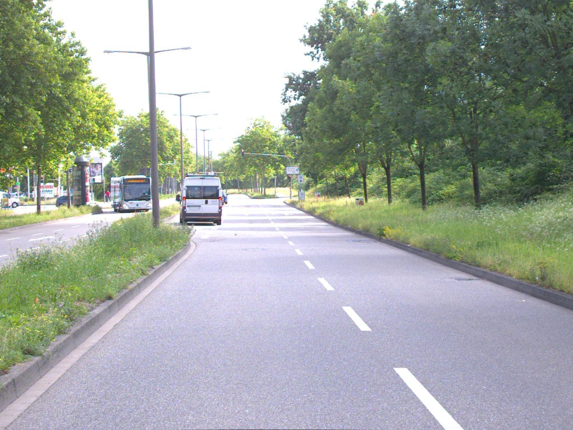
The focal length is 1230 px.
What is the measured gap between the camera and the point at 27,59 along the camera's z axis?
59771 mm

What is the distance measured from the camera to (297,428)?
8098mm

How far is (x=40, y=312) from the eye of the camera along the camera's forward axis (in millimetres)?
12888

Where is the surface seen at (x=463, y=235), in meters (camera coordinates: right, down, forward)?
(4.54, 0.51, 31.52)

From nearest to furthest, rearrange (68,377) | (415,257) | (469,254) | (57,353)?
1. (68,377)
2. (57,353)
3. (469,254)
4. (415,257)

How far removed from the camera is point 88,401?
8.96 m

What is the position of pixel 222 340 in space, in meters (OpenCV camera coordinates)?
(-0.66, 1.30, 12.75)

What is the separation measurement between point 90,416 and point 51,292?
6509 mm

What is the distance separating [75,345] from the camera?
1148 centimetres

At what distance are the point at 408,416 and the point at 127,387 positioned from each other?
97.9 inches

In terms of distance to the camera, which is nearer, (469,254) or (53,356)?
(53,356)

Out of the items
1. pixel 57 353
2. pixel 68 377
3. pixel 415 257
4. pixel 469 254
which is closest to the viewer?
pixel 68 377

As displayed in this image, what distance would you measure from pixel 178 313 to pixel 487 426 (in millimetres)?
8041

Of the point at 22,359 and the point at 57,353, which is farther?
the point at 57,353

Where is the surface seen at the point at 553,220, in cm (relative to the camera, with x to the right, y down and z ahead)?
(713, 16, 3286)

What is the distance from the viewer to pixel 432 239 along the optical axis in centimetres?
3226

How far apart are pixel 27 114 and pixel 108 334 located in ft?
191

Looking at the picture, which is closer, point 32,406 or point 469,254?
point 32,406

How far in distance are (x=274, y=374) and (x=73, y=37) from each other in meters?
62.7

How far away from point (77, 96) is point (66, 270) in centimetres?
5497

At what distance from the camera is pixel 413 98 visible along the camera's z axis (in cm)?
4552

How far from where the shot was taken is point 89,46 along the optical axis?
7188 centimetres

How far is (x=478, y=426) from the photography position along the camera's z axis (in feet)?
26.9
